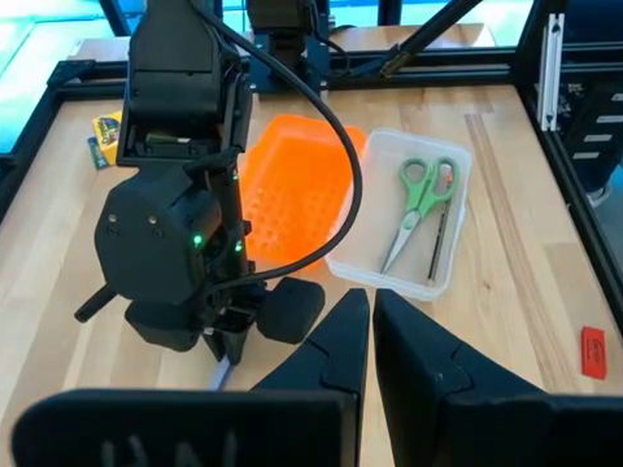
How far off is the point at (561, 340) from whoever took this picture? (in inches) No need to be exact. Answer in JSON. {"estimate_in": 16}
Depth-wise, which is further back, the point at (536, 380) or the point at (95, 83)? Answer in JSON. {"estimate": "point at (95, 83)"}
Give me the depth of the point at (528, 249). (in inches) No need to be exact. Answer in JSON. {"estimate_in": 19}
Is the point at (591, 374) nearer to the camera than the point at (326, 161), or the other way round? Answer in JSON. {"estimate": "point at (591, 374)"}
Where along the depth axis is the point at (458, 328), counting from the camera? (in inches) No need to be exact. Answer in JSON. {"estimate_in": 17}
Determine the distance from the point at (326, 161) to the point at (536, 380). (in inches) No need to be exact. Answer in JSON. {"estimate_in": 14}
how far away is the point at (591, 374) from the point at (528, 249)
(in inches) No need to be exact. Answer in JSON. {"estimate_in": 6}
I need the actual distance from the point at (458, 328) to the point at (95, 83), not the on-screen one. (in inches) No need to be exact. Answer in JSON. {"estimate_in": 26}
